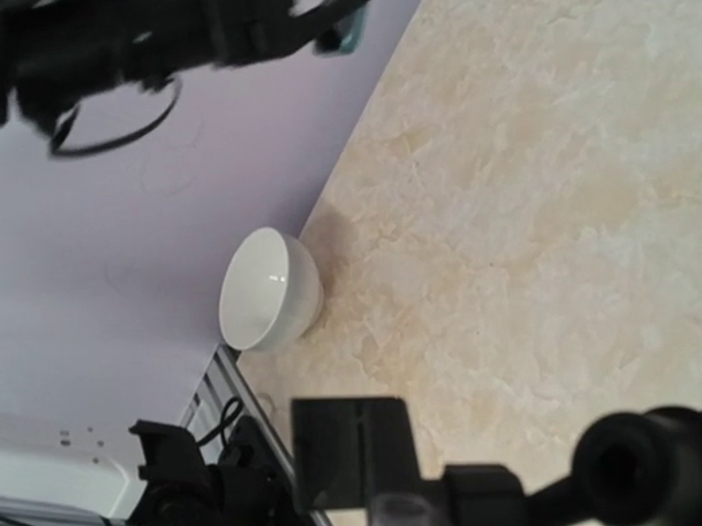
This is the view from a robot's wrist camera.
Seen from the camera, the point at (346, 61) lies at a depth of 70.8 centimetres.
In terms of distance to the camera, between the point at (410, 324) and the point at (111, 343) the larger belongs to the point at (111, 343).
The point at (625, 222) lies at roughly 41.5 centimetres from the camera.
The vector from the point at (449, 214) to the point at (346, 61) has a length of 25.1 centimetres.
